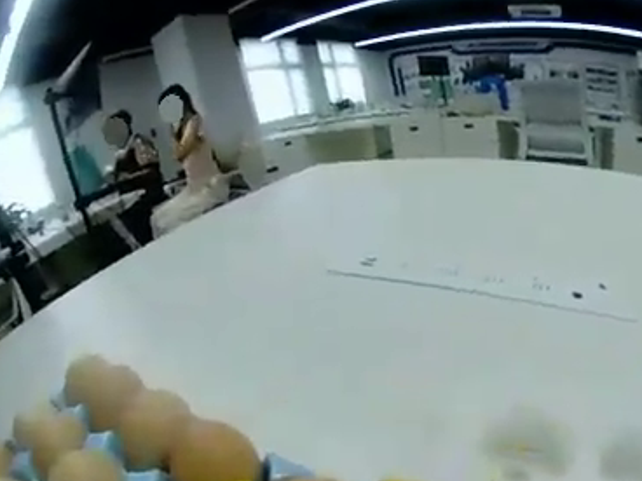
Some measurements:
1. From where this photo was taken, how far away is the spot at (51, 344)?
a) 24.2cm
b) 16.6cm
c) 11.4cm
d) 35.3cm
d)
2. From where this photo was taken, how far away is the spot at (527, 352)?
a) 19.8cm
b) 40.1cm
a)
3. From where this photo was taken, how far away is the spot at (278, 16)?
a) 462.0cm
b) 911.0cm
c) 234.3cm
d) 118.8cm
a)
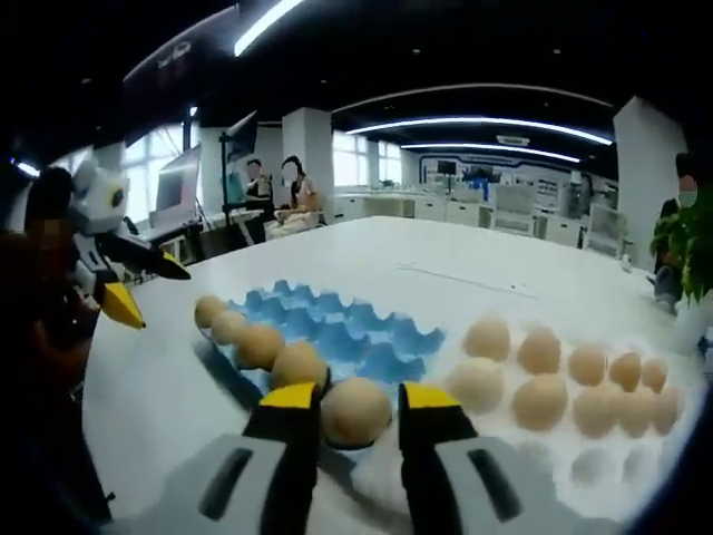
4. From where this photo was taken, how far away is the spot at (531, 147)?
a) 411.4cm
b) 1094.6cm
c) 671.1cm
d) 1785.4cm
a)
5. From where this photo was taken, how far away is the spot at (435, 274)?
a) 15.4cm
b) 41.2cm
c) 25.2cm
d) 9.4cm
b)
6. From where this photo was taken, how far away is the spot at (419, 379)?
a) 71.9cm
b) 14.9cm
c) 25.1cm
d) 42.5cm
b)
